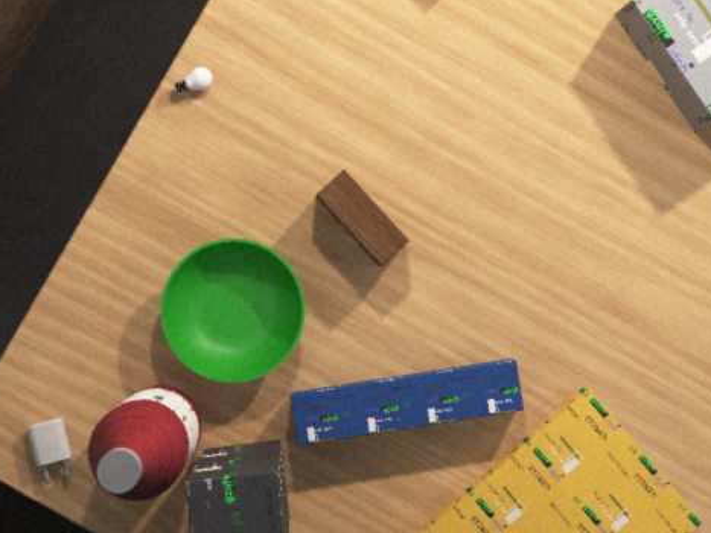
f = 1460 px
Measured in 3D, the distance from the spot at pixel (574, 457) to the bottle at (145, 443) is 0.42m.
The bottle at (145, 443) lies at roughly 1.10m from the camera.
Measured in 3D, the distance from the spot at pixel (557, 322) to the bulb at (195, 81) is 0.40m.
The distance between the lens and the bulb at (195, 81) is 1.32m.
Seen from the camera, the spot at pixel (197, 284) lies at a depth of 1.33m.
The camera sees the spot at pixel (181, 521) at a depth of 1.34m.
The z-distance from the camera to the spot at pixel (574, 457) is 1.33m.
